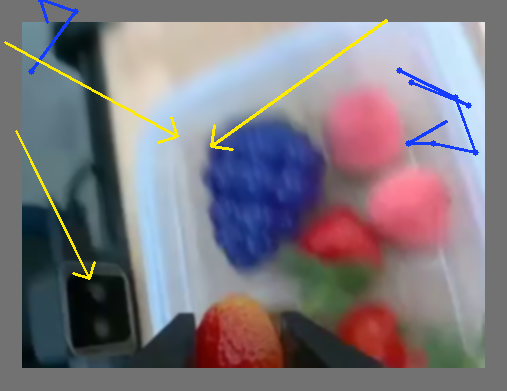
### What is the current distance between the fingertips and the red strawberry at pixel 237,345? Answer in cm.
About 0.7 centimeters straight-line.

